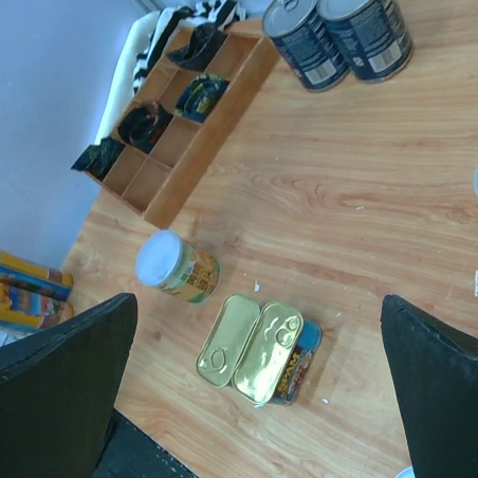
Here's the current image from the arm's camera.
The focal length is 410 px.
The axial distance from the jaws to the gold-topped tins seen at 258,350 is 12 centimetres.
